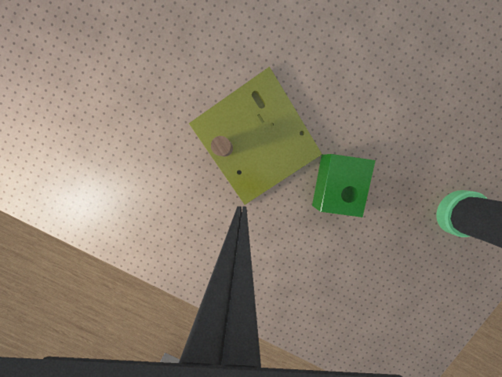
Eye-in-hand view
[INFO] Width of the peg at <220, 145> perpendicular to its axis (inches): 1.2 inches
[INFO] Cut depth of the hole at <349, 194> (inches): 0.8 inches
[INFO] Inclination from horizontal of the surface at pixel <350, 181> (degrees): 0°
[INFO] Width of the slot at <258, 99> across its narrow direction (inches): 0.5 inches
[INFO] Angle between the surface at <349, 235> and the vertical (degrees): 90°
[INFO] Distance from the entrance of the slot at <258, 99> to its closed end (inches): 0.4 inches
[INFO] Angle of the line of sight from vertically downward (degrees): 8°
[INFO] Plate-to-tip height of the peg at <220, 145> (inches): 2.1 inches
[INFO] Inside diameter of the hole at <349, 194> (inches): 1.1 inches
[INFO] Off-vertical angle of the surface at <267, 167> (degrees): 90°
